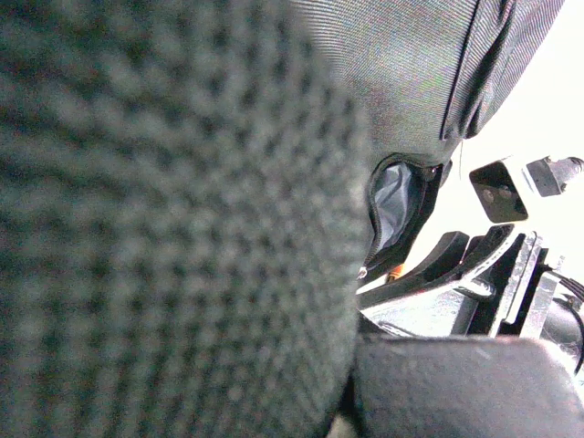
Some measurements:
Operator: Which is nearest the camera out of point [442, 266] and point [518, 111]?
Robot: Point [442, 266] is the nearer one.
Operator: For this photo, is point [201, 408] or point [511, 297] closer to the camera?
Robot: That's point [201, 408].
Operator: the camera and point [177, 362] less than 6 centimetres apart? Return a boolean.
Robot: true
